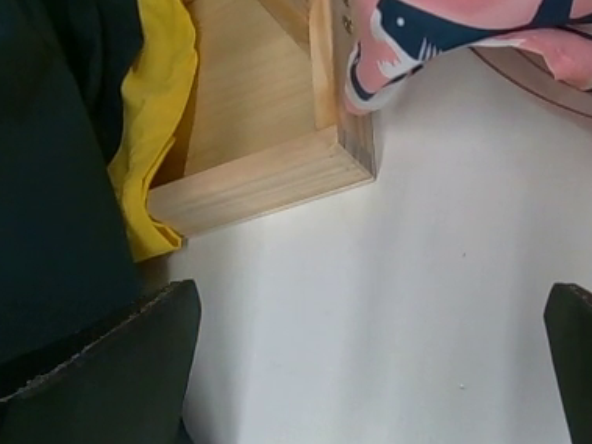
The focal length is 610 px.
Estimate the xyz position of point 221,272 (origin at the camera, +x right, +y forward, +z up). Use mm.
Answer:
(-55, 451, -37)

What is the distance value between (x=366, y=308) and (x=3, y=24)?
0.899 ft

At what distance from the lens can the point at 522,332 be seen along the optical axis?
31.6 cm

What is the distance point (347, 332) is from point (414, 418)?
0.228 feet

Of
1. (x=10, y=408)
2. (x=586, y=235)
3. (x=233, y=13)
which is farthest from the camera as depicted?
(x=233, y=13)

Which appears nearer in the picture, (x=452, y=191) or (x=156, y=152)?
(x=452, y=191)

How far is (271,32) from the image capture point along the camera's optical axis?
0.503 m

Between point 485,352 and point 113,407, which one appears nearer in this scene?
point 113,407

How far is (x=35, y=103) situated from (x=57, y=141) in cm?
2.6

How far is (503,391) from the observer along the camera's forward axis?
0.310 m

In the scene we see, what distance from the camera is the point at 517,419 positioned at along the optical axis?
30.2cm

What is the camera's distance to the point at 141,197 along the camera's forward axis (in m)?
0.468

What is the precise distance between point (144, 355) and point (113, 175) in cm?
40.8

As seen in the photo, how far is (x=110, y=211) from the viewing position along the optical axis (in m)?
0.450

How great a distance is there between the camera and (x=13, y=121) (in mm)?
397

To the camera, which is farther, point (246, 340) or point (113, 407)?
point (246, 340)

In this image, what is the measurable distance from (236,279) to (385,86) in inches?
7.56

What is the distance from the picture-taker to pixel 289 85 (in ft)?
1.541

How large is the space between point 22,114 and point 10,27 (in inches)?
2.02

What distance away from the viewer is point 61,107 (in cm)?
43.8

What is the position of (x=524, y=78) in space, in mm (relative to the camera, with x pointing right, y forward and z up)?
(90, 240, 57)

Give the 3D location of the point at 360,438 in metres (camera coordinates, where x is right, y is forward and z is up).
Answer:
(0.036, 0.346, -0.126)

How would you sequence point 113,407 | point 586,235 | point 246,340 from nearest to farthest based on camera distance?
point 113,407
point 586,235
point 246,340
